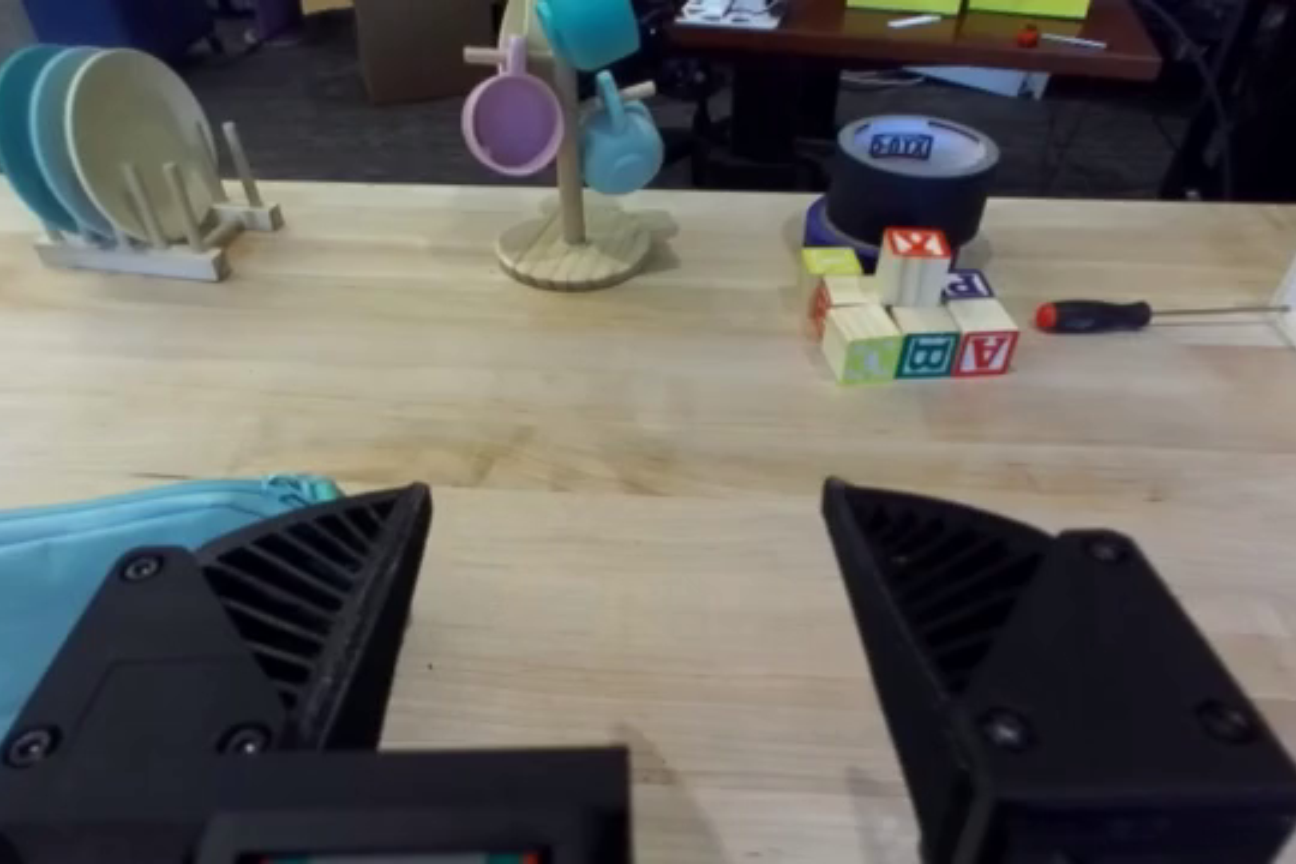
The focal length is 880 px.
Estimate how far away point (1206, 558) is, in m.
0.37
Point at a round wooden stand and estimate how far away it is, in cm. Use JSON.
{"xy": [560, 265], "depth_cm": 54.5}
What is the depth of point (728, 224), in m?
0.60
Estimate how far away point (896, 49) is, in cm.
123.3
